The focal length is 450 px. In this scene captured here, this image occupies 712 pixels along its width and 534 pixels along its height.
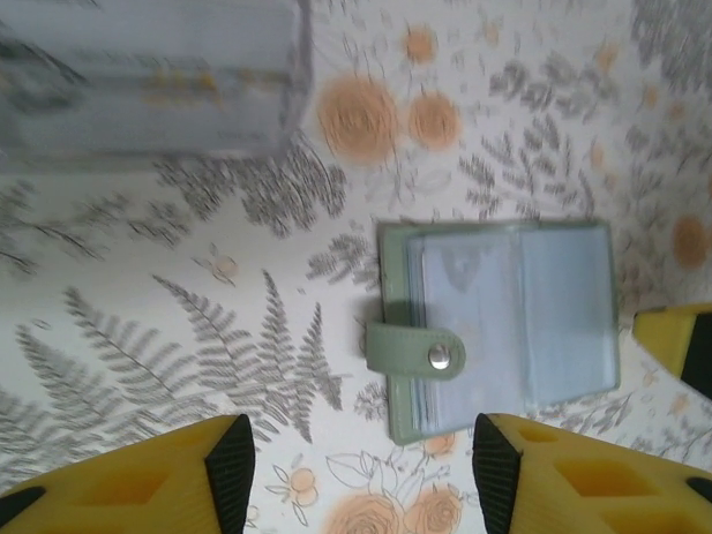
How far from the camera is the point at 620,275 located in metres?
0.285

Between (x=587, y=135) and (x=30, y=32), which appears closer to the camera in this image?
(x=30, y=32)

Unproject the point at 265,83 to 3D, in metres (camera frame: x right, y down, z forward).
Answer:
(-0.032, -0.065, 0.160)

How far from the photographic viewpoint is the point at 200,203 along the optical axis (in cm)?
18.1

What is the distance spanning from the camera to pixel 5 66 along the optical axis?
0.126m

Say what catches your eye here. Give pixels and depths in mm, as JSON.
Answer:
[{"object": "green snap strap", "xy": [414, 351], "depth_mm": 193}]

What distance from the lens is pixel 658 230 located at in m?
0.300

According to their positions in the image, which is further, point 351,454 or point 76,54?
point 351,454

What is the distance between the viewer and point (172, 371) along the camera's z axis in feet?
0.576

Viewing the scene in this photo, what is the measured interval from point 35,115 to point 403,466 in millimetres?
205

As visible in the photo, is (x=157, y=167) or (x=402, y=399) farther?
(x=402, y=399)

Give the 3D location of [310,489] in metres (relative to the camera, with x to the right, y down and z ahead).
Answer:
(-0.020, 0.099, 0.198)

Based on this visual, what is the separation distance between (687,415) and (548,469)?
32.6 cm

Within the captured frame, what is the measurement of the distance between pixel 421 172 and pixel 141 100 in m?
0.129

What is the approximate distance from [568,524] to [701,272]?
34.7cm

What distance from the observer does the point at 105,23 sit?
0.422 ft

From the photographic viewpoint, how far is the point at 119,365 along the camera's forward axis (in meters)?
0.168

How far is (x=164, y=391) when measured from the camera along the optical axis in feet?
0.571
